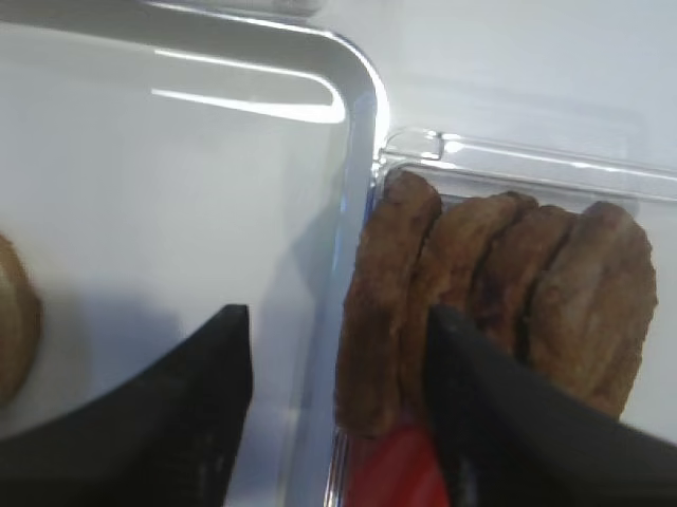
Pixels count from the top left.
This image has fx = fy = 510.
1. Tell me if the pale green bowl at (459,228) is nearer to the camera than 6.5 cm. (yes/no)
No pale green bowl visible
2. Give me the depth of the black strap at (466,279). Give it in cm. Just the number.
Not in this picture
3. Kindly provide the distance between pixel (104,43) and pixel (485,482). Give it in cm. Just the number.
20.4
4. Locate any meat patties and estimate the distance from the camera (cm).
(492,301), 16.2 cm
